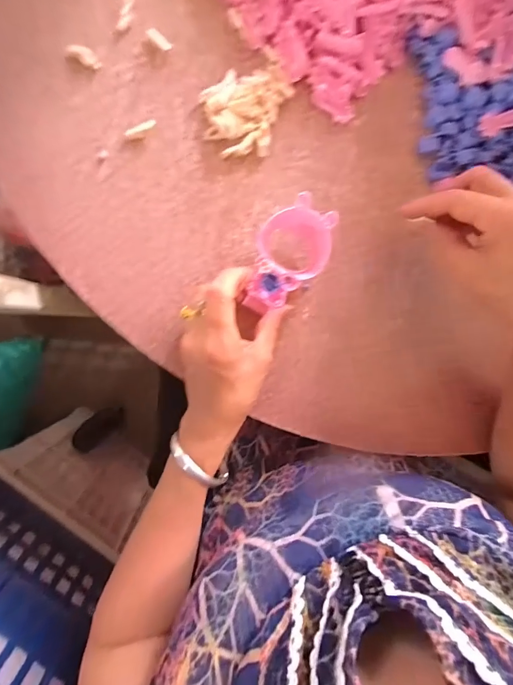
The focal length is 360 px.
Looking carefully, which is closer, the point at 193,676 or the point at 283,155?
the point at 193,676

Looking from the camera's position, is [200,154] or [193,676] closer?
[193,676]

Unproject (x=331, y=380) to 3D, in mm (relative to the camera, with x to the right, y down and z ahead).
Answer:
(74, 35, 346)

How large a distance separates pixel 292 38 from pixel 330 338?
267 millimetres

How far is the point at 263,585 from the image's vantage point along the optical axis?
238 mm

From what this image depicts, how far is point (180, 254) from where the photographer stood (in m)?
0.325

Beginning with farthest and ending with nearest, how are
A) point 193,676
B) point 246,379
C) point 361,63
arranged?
point 361,63 > point 246,379 > point 193,676

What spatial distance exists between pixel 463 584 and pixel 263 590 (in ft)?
0.388

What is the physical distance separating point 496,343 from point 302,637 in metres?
0.248

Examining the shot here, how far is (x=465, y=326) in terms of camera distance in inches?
11.62

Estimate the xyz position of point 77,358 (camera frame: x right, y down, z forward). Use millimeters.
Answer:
(-552, 46, 1139)

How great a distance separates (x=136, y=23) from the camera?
0.309 metres

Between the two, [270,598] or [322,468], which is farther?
[322,468]

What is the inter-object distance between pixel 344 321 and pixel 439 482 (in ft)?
0.515

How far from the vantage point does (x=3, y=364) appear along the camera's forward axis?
0.962 metres

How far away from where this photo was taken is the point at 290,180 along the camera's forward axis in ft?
1.075

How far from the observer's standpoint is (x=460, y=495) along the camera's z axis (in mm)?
269

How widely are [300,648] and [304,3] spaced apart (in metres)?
0.470

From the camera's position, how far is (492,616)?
0.576 feet

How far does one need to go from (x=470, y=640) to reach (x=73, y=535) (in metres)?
0.687

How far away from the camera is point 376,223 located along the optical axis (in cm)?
34.3

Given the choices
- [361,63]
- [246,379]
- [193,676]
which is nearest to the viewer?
[193,676]

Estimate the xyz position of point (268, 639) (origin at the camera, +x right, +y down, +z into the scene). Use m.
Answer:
(0.007, 0.165, 0.205)
